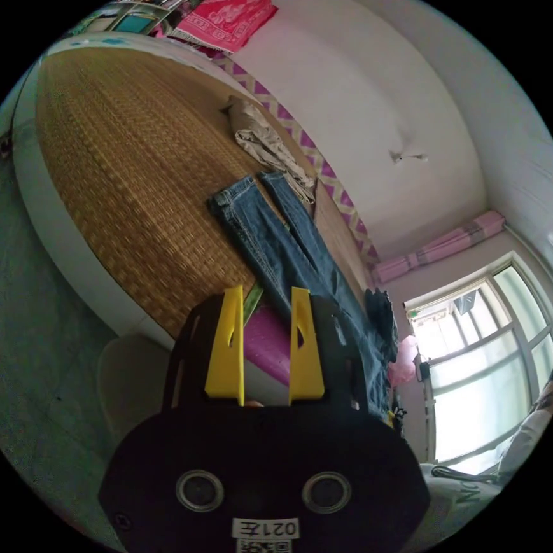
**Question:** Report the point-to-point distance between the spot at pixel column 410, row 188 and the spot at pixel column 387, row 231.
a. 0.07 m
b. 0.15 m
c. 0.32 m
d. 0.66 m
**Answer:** d. 0.66 m

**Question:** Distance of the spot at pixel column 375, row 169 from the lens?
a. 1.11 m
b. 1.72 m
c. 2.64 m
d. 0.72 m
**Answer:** b. 1.72 m

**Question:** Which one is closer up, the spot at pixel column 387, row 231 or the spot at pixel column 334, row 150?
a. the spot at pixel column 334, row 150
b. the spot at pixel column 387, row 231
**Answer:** a. the spot at pixel column 334, row 150

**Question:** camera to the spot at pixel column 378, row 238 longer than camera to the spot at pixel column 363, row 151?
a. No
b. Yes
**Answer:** b. Yes

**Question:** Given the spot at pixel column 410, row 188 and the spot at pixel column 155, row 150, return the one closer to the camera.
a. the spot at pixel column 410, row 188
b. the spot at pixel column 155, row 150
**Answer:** b. the spot at pixel column 155, row 150

